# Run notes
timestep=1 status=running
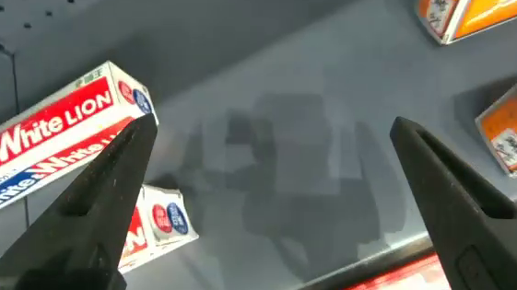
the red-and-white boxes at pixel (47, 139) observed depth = 18.4 cm
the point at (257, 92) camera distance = 20.7 cm
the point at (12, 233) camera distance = 23.0 cm
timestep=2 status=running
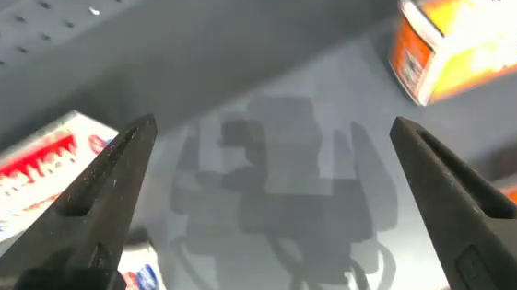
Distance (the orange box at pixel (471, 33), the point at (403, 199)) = 8.8 cm
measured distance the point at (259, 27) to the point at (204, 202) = 13.5 cm
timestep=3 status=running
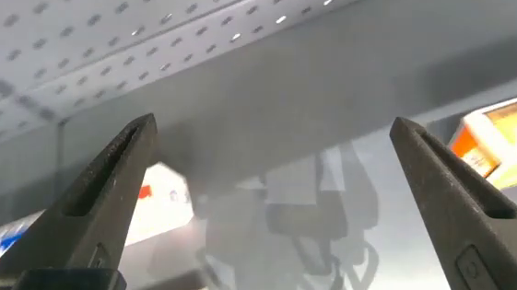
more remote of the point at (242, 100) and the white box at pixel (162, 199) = the point at (242, 100)
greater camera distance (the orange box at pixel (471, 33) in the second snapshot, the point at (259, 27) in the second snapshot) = the point at (259, 27) in the second snapshot
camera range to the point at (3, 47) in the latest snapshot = 22.7 cm
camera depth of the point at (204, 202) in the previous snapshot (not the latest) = 19.4 cm
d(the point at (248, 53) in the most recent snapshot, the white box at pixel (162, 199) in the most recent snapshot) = 16.6 cm
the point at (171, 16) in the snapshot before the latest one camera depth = 25.0 cm
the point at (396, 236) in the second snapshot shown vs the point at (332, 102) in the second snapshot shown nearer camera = the point at (396, 236) in the second snapshot shown
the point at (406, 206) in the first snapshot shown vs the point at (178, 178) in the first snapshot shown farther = the point at (178, 178) in the first snapshot shown
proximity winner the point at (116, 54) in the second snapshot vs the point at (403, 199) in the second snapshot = the point at (403, 199) in the second snapshot
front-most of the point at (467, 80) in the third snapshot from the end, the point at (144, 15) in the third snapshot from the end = the point at (467, 80) in the third snapshot from the end
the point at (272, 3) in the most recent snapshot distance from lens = 27.3 cm
